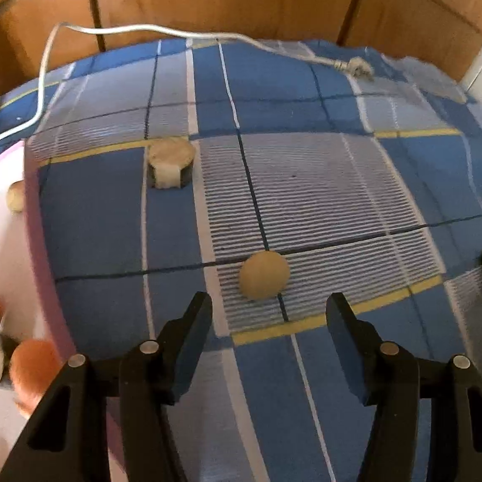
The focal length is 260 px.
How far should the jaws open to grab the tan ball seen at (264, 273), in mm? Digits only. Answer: 28
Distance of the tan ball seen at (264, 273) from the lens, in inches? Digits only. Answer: 5.2
